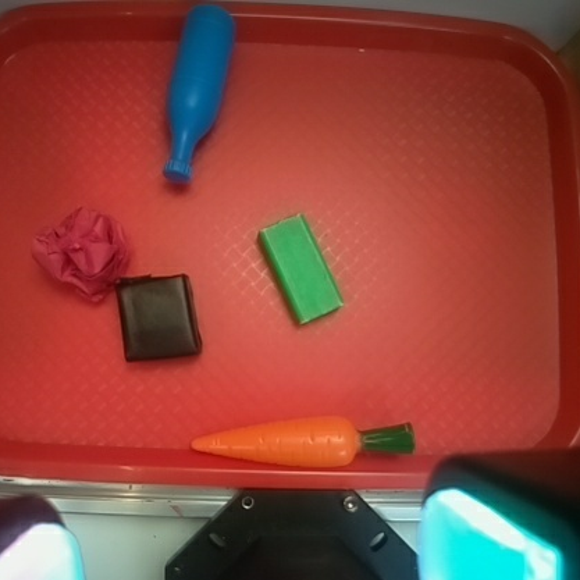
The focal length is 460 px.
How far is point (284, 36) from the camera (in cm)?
27.6
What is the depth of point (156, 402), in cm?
26.2
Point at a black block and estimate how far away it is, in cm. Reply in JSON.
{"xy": [159, 317], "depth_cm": 25.3}
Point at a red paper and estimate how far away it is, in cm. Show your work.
Position in the image: (84, 251)
Endpoints: (54, 224), (118, 279)
Size in pixels = √((118 - 54)² + (279 - 224)²) = 84 px
Physical size ≈ 4.4 cm
Distance = focal length × physical size / size in pixels = 460 × 4.4 / 84 = 24.1 cm
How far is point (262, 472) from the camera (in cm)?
25.1
